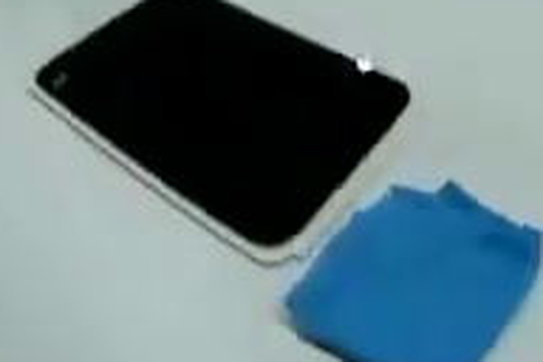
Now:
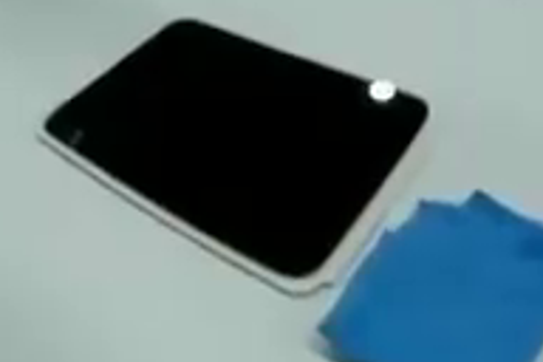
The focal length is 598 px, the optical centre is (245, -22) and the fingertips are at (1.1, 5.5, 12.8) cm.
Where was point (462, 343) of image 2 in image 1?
[423, 329]
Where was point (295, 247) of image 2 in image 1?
[269, 217]
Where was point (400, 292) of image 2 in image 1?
[367, 272]
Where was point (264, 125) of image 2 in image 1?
[248, 96]
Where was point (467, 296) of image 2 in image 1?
[431, 282]
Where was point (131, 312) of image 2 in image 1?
[108, 269]
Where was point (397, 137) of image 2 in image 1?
[377, 118]
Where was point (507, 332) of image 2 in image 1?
[465, 321]
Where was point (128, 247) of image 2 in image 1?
[110, 206]
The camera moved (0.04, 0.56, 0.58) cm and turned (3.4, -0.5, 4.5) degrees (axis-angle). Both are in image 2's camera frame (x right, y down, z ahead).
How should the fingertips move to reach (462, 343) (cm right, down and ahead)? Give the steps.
Match in image 1: (423, 329)
Lens distortion: too large to triangulate
Depth by eye ≈ 22.4 cm
Right of the camera ≈ 9.9 cm
Down from the camera ≈ 16.7 cm
Offset = (right, down, depth) − fingertips = (9.9, 16.7, 22.4) − (1.1, 5.5, 12.8) = (8.8, 11.2, 9.6) cm
Would closing now pinch that exact spot? no
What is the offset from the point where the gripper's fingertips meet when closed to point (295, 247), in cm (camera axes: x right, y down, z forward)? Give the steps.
Match in image 1: (269, 217)
Lens distortion: too large to triangulate
Depth by eye ≈ 29.3 cm
Right of the camera ≈ 2.6 cm
Down from the camera ≈ 14.2 cm
Offset = (right, down, depth) − fingertips = (2.6, 14.2, 29.3) − (1.1, 5.5, 12.8) = (1.5, 8.7, 16.5) cm
Would closing now pinch that exact spot? no
